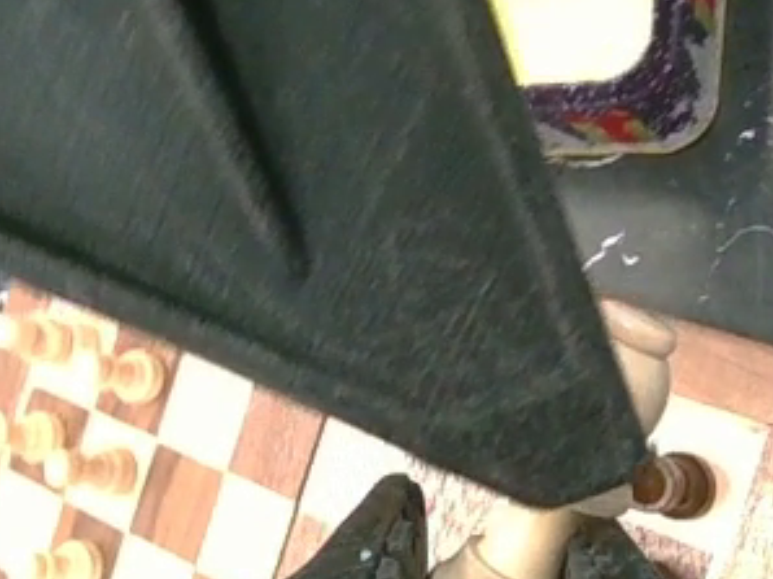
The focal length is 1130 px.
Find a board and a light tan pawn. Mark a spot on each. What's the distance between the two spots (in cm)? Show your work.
Board: pixel (258, 471), depth ≈ 33.1 cm
Light tan pawn: pixel (81, 471), depth ≈ 35.0 cm
Offset in the image plane ≈ 5.9 cm
Depth offset = 35.0 - 33.1 = 1.9 cm
Distance = √(offset in the image plane² + depth offset²) = √(5.9² + 1.9²) = 6.2 cm
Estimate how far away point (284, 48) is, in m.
0.09
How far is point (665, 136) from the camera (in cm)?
30.3
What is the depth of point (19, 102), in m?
0.09
